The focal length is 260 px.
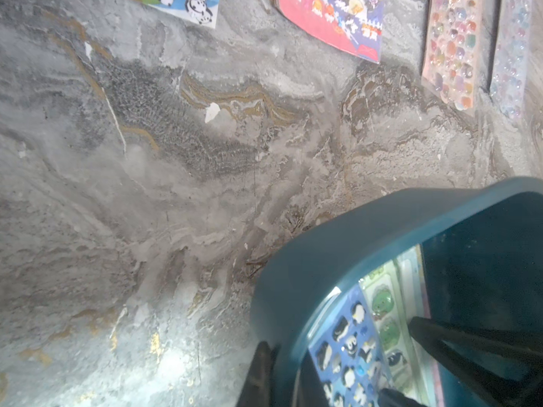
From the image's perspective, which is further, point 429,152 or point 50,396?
point 429,152

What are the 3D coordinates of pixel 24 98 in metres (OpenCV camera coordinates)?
(-0.107, -0.043, 0.117)

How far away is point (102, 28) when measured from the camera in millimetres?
130

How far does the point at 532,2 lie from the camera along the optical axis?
35.9cm

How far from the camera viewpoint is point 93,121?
12.9cm

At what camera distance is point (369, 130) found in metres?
0.214

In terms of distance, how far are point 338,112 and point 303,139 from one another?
4.0 cm

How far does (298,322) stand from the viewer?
2.86 inches

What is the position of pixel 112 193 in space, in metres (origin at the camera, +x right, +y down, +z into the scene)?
(-0.079, -0.005, 0.132)

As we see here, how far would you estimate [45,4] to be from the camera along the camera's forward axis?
121mm

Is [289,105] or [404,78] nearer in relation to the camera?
[289,105]

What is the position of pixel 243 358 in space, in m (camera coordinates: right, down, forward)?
(-0.017, 0.091, 0.162)

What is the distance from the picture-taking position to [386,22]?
225 millimetres

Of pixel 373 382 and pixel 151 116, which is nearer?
pixel 151 116

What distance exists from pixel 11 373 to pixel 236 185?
128 millimetres

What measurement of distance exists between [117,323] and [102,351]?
13 millimetres

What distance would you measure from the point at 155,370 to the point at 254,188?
0.357ft

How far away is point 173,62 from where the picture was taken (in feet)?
0.475

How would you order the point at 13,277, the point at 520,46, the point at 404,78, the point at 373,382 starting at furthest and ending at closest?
the point at 520,46 > the point at 404,78 > the point at 373,382 > the point at 13,277

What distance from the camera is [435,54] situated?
251 mm

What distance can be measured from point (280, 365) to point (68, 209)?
11.7 cm

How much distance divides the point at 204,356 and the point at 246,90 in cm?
15.2

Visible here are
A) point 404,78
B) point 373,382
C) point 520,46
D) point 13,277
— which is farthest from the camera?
point 520,46
